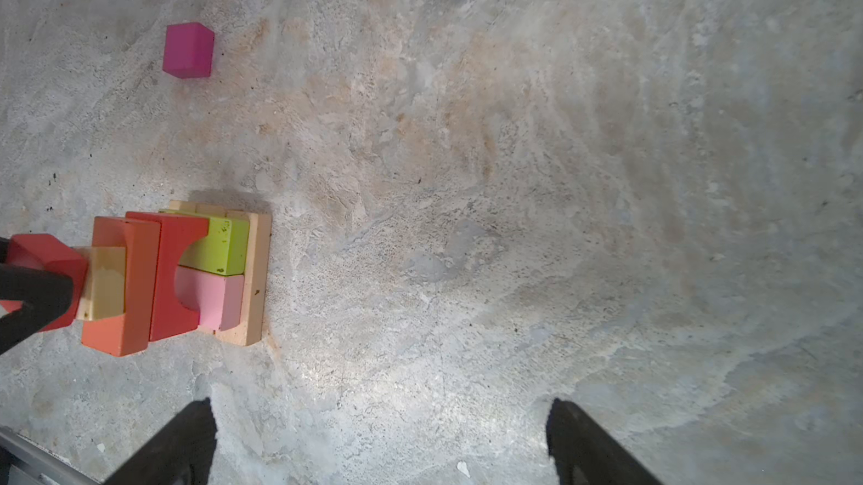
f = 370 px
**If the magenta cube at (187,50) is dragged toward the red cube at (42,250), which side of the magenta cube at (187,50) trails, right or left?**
right

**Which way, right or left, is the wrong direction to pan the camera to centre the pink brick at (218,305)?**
right

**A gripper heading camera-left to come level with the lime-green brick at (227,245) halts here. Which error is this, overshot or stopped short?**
stopped short

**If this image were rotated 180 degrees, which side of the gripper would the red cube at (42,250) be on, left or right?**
right

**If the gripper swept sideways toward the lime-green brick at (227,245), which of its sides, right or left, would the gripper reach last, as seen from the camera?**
left

